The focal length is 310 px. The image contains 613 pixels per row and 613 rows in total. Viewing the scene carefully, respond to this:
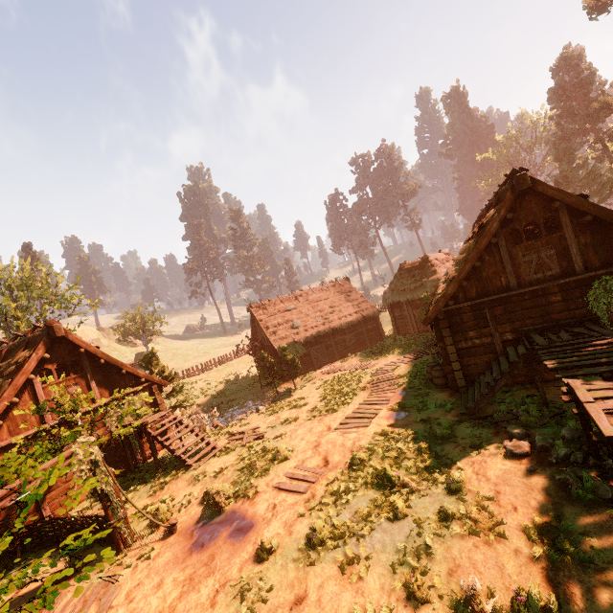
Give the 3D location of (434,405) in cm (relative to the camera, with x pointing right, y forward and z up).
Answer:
(531, 1273, -412)

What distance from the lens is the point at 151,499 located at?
11.8 metres

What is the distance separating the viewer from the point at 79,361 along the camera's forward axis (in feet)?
49.3

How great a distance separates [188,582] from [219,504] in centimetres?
228

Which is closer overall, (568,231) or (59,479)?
(568,231)

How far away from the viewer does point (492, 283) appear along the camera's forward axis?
12453 millimetres

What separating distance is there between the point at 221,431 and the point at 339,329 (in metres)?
16.3

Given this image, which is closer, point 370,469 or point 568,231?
point 370,469

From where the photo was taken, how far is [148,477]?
1361 cm

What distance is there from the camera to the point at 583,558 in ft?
16.5

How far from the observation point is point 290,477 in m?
10.3

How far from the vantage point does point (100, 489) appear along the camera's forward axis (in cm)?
898

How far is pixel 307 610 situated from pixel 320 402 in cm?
1150

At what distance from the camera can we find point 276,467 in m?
11.1

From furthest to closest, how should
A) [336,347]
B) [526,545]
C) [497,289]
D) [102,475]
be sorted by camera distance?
[336,347] > [497,289] > [102,475] > [526,545]

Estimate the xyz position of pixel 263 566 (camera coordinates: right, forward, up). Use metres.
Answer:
(-0.98, 7.08, -6.01)

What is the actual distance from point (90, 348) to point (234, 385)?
18475 mm

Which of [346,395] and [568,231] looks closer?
[568,231]

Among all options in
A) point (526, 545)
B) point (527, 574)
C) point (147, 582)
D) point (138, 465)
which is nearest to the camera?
point (527, 574)

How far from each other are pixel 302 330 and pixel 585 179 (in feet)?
142

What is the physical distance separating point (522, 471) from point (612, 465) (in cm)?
162

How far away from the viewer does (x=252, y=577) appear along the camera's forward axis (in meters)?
6.90

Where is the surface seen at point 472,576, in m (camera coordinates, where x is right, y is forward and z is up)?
(2.73, 5.03, -4.43)
